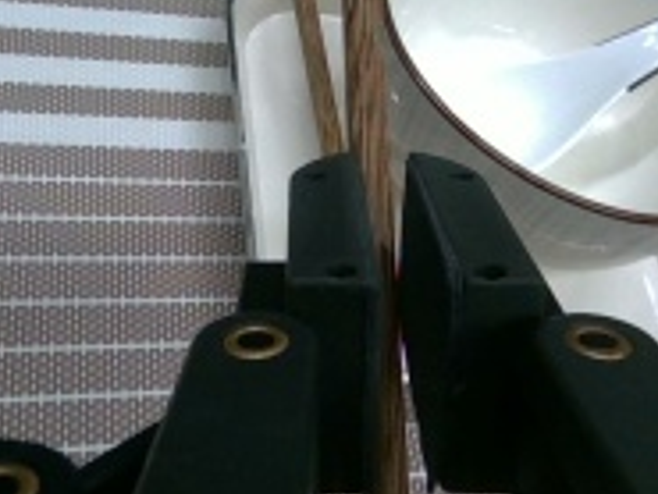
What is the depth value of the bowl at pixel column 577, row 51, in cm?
Roughly 23.3 cm.
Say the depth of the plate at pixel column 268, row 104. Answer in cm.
Approximately 24.7 cm.
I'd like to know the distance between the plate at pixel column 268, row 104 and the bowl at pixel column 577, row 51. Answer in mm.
About 97 mm, straight-line.
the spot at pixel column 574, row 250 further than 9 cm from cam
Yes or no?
Yes.
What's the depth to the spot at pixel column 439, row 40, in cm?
It's about 23.7 cm away.
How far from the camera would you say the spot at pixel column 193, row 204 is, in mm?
Its depth is about 224 mm.
